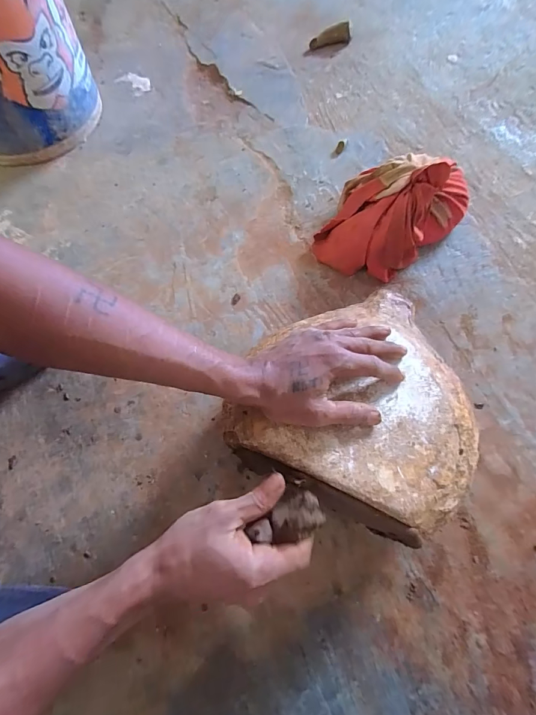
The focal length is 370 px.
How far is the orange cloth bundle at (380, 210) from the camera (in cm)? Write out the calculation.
Edge pixels: (323, 264), (455, 162)
Physical size ≈ 25.5 cm
Size in pixels = √((455 - 323)² + (264 - 162)²) = 167 px
Depth = focal length · physical size / size in pixels = 370 · 25.5 / 167 = 56.5 cm
